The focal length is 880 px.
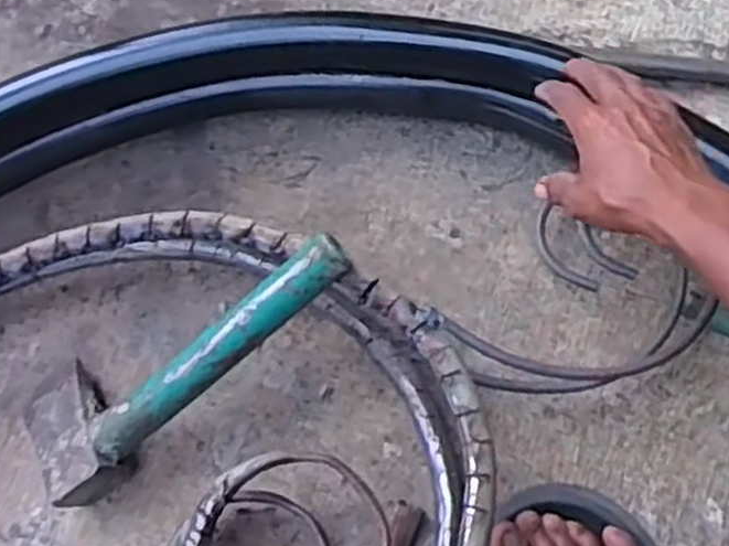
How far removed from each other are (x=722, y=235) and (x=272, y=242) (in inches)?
12.44

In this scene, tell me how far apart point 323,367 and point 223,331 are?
4.03 inches

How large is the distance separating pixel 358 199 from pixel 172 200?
15.4cm

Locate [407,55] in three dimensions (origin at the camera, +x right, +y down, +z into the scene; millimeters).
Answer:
(34, -170, 674)

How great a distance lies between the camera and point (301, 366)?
68.9 centimetres

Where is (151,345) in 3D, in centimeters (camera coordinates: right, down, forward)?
(-16.4, 5.5, 70.5)

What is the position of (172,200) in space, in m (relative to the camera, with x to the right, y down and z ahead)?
(-0.158, -0.061, 0.737)

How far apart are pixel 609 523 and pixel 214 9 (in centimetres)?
53.8

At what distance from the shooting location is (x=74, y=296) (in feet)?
2.361

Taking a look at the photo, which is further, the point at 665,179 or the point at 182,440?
the point at 182,440

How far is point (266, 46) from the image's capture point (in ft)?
2.231

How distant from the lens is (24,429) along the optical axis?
0.687m

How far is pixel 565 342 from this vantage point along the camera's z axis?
26.90 inches

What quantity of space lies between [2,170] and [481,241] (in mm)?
384

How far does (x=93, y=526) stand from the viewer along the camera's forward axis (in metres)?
0.670

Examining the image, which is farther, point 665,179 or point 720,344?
point 720,344

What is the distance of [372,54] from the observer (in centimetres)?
68.2

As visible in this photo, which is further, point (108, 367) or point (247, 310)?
point (108, 367)

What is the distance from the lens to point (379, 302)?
24.63 inches

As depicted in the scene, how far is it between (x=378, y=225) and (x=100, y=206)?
22.7 centimetres

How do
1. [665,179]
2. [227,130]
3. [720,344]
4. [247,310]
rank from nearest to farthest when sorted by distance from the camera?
[665,179], [247,310], [720,344], [227,130]

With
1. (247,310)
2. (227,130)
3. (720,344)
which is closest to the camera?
(247,310)

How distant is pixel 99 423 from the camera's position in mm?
644
